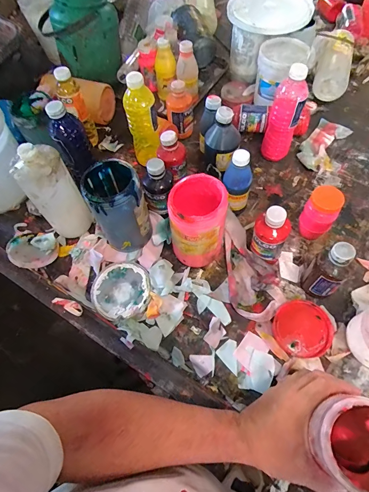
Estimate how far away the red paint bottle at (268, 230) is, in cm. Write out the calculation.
Edges: (282, 207), (259, 257)
Physical span ≈ 9.9 cm
Span in pixels = √((282 - 259)² + (257 - 207)²) = 55 px
Focal length ≈ 300 px
Distance from the camera = focal length × physical span / span in pixels = 300 × 9.9 / 55 = 54.0 cm
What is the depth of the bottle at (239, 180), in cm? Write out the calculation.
Edges: (245, 149), (231, 210)
Physical span ≈ 12.2 cm
Span in pixels = √((245 - 231)² + (210 - 149)²) = 63 px
Distance from the camera = focal length × physical span / span in pixels = 300 × 12.2 / 63 = 58.1 cm
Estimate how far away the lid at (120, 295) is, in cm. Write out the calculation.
Edges: (90, 291), (151, 291)
Physical span ≈ 11.5 cm
Span in pixels = 151 - 90 = 61 px
Distance from the camera = focal length × physical span / span in pixels = 300 × 11.5 / 61 = 56.6 cm
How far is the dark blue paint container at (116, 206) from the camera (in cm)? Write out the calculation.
Edges: (97, 162), (142, 248)
Physical span ≈ 18.3 cm
Span in pixels = √((142 - 97)² + (248 - 162)²) = 97 px
Distance from the camera = focal length × physical span / span in pixels = 300 × 18.3 / 97 = 56.6 cm
